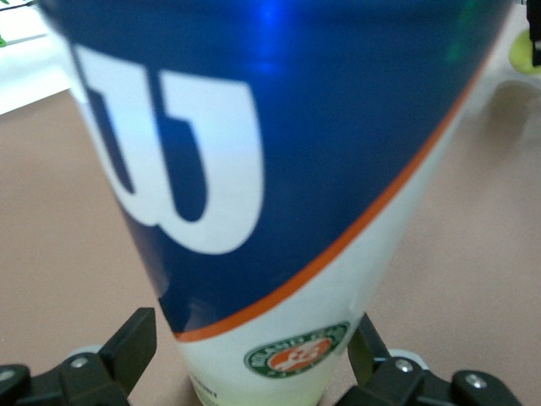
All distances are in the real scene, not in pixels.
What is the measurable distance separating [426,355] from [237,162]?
0.197 m

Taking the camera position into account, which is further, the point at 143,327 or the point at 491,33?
the point at 143,327

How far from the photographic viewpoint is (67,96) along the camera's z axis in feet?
1.340

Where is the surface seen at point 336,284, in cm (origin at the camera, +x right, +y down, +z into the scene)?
(1.7, 2.1, 8.8)

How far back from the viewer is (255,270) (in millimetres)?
77

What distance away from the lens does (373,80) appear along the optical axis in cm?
6.4

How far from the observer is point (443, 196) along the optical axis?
11.92 inches

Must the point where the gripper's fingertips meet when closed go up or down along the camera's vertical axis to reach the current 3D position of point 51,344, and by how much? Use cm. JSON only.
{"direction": "down", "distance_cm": 2.1}

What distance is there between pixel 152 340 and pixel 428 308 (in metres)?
0.177

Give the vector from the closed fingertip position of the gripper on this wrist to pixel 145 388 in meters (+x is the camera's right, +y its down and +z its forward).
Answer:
(-0.061, 0.039, 0.017)

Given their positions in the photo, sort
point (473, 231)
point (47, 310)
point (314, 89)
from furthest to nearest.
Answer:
point (473, 231) → point (47, 310) → point (314, 89)

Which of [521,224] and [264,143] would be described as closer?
[264,143]

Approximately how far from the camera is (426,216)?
28.4 centimetres

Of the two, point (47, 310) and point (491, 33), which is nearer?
point (491, 33)

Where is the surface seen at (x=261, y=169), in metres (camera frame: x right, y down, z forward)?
(-0.002, -0.007, 0.064)

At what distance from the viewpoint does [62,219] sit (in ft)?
0.870

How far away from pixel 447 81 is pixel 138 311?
143 mm

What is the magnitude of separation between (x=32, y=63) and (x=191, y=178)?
0.585 meters

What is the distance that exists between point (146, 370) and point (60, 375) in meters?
0.098

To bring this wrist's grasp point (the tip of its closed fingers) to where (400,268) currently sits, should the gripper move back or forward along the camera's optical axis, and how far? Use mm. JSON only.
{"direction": "forward", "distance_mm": 80}

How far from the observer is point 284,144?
6.2 cm

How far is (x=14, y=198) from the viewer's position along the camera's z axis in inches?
11.03

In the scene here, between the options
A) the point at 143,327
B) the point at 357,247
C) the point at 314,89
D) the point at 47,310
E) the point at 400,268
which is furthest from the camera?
the point at 400,268

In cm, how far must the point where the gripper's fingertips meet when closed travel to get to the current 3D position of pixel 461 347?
13.7

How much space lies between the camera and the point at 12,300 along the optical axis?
214mm

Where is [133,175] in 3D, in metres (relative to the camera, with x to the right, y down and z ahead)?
(-0.031, -0.007, 0.071)
